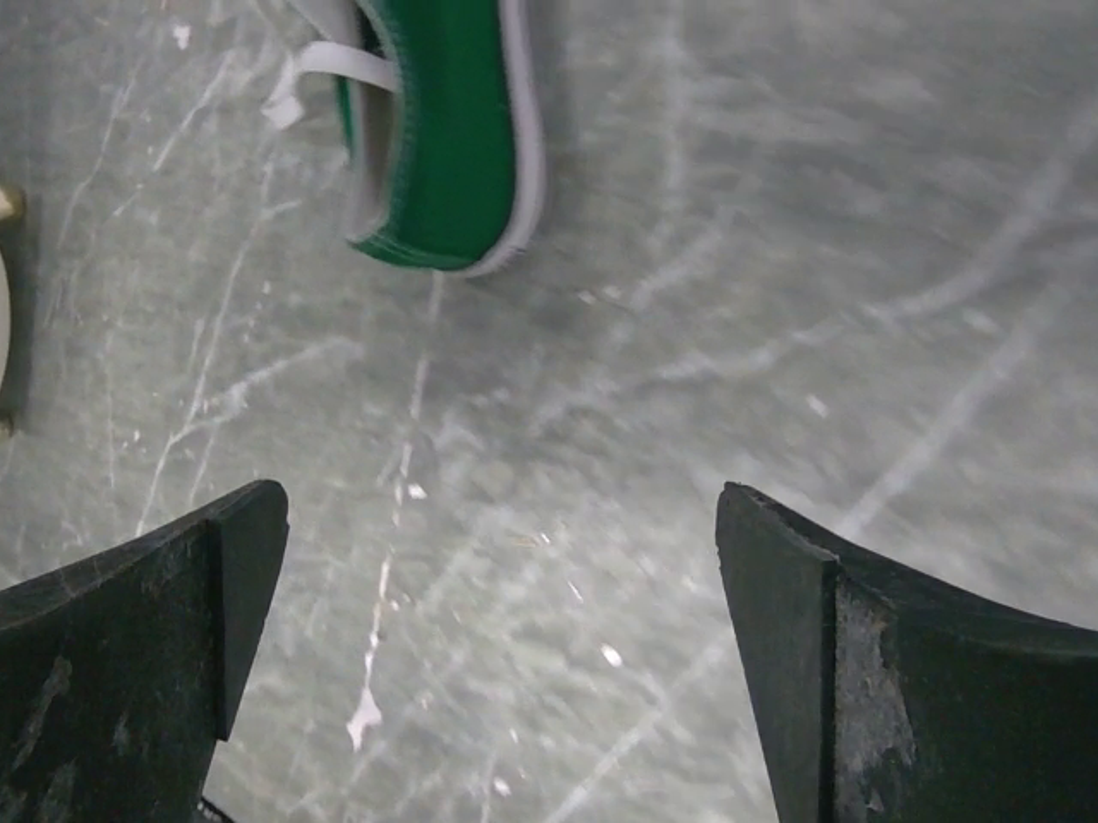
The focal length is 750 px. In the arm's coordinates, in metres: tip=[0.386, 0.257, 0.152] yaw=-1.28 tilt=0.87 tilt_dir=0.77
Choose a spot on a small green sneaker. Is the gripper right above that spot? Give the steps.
Small green sneaker: pixel (426, 59)
Where the gripper would land: (704, 415)
Error right in the picture ≈ -0.081 m
Error up in the picture ≈ 0.122 m
Picture right, in the arm's axes = (cos(yaw), sin(yaw)) = (cos(-1.28), sin(-1.28)) = (0.287, -0.958)
Picture up, in the arm's axes = (-sin(yaw), cos(yaw)) = (0.958, 0.287)
Move = error right × picture right + error up × picture up = -0.081 × (0.287, -0.958) + 0.122 × (0.958, 0.287) = (0.094, 0.113) m
Goal = tip + move = (0.386, 0.257) + (0.094, 0.113) = (0.480, 0.370) m
Distance to move = √(0.094² + 0.113²) = 0.147 m
Lined up (within 0.02 m)? 0.147 ≥ 0.02, so no
